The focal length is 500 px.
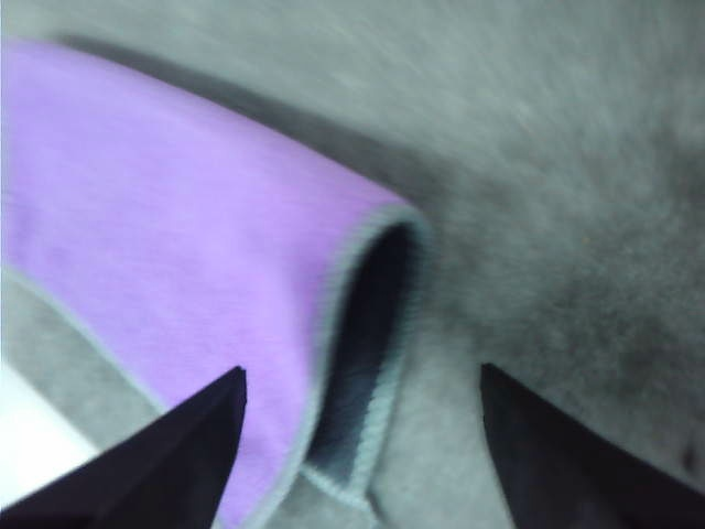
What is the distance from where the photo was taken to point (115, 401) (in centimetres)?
24.5

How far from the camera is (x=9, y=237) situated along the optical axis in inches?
10.32

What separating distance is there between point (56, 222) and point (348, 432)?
183 mm

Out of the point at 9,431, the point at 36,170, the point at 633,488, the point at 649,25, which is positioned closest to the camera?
the point at 633,488

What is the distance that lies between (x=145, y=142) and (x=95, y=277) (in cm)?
8.1

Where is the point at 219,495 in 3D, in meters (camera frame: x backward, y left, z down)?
(-0.107, 0.030, 0.049)

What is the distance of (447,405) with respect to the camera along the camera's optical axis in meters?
0.133

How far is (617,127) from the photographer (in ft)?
0.343

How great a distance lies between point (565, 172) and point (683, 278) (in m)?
0.032

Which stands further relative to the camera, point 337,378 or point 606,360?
point 337,378

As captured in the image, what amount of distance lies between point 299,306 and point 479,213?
53mm

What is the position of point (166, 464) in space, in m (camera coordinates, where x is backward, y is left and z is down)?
(-0.082, 0.032, 0.033)

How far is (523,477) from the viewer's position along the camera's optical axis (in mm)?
98

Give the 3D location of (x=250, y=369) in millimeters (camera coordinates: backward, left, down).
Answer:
(-164, 37, 35)

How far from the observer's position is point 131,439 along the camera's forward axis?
0.289ft

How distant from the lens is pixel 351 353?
14.3 cm

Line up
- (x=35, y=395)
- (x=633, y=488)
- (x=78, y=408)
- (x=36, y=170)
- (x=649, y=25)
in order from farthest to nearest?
(x=35, y=395)
(x=78, y=408)
(x=36, y=170)
(x=649, y=25)
(x=633, y=488)

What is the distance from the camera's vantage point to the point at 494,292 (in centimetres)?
12.3

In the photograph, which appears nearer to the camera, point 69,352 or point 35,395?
point 69,352

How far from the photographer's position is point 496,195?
121 millimetres

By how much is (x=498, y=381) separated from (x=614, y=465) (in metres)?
0.037

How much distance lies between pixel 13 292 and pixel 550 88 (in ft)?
1.093

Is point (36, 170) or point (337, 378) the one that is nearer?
point (337, 378)
